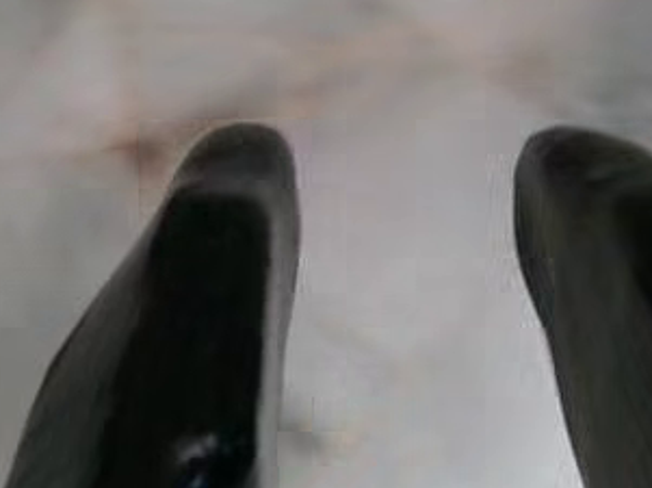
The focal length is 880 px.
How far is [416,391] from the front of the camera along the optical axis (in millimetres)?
683

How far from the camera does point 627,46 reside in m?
0.788

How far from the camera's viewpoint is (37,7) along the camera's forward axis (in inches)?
29.85

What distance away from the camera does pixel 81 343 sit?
0.069 meters

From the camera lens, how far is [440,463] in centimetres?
67.3

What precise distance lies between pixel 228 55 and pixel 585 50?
0.320 metres

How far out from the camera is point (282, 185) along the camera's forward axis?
0.081 meters

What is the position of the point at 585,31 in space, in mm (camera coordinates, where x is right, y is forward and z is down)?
(233, 785, -191)

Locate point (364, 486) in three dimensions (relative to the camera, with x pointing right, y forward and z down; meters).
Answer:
(0.027, 0.667, 0.176)

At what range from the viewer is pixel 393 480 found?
2.193 feet

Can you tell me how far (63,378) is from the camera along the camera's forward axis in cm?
6.7

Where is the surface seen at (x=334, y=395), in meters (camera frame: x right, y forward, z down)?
(0.005, 0.679, 0.113)

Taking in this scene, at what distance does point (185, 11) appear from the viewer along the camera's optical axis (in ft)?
2.497
